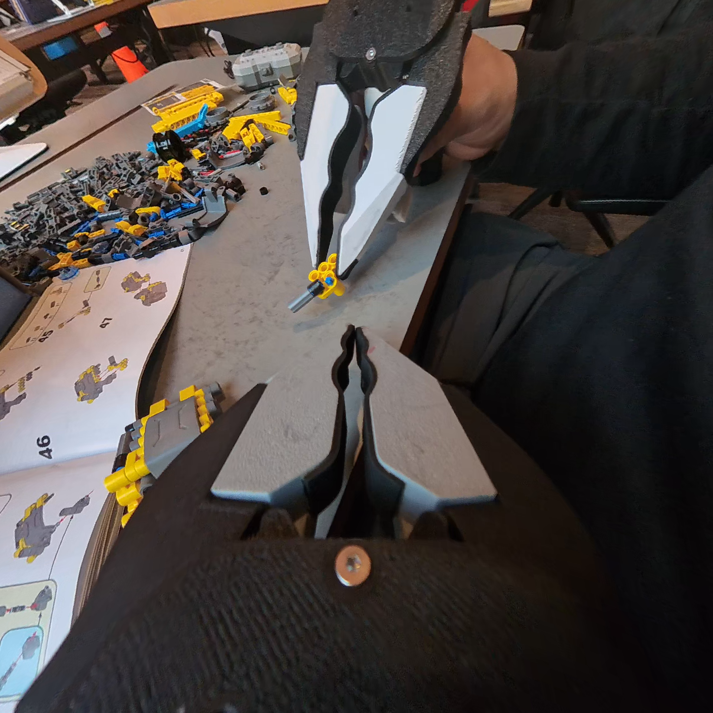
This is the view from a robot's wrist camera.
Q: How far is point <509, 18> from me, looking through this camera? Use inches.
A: 20.3 inches or so.
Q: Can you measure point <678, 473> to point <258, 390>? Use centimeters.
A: About 12.8 centimeters.
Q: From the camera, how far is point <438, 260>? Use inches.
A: About 8.4 inches from the camera.
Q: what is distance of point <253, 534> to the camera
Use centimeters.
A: About 5.9 centimeters from the camera.
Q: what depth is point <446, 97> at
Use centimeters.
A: Approximately 14.6 centimeters.
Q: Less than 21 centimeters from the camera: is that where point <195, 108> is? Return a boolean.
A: False
